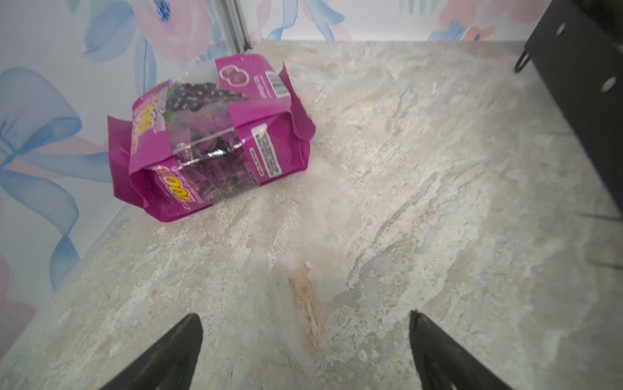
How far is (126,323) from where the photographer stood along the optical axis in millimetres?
166

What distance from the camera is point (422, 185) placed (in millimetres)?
202

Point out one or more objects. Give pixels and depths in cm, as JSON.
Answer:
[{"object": "purple snack bag", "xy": [209, 145], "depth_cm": 16.8}]

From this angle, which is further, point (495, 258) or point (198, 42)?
point (198, 42)

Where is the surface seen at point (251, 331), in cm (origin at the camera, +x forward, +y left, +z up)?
(15.2, 3.9, -8.7)

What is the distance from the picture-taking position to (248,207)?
0.688 feet

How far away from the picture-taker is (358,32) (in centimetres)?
39.4

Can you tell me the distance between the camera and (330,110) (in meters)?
0.28

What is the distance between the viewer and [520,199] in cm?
18.4

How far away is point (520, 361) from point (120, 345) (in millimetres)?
263

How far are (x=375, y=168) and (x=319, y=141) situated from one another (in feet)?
0.23

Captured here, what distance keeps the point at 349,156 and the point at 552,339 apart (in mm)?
189

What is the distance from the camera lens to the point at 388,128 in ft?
0.82

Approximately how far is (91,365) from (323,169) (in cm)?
22.9

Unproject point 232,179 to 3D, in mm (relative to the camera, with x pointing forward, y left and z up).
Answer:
(194, 66, 16)

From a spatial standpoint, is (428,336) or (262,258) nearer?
(428,336)

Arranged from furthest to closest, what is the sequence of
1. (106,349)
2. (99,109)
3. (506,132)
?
(99,109) → (506,132) → (106,349)

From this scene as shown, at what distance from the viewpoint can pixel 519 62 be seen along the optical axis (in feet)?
0.89
